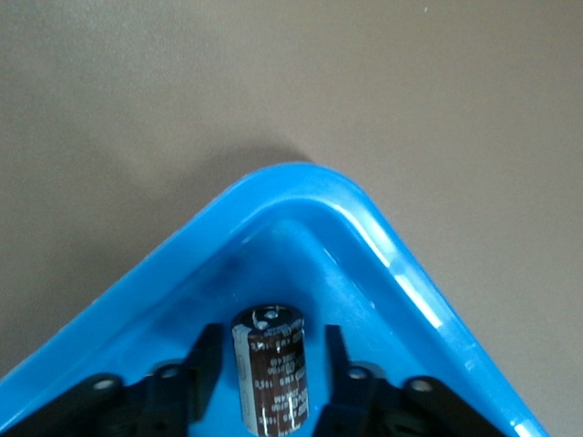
1. What is the depth separation between the spot at pixel x=108, y=401 and the dark electrolytic capacitor at pixel x=271, y=368, the farther of the two?
1.2 in
2. How far away from the viewer does the tray floor at pixel x=290, y=264 sit?
6.1 in
3. From the tray floor at pixel x=290, y=264, how far is the spot at pixel x=280, y=411?
2.3 in
4. The spot at pixel x=280, y=411 — depth?
5.4 in
5. Checking: how far is the spot at pixel x=83, y=118 from my camera right now?
5.4 in
6. Is the spot at pixel x=151, y=367 at less than 14 in from the camera?
yes
7. How much greater is the camera distance to the spot at pixel x=567, y=350 than to the spot at pixel x=135, y=154?
2.0 in
8. Tell me the distance between the camera and the spot at pixel x=74, y=275.
5.7 in
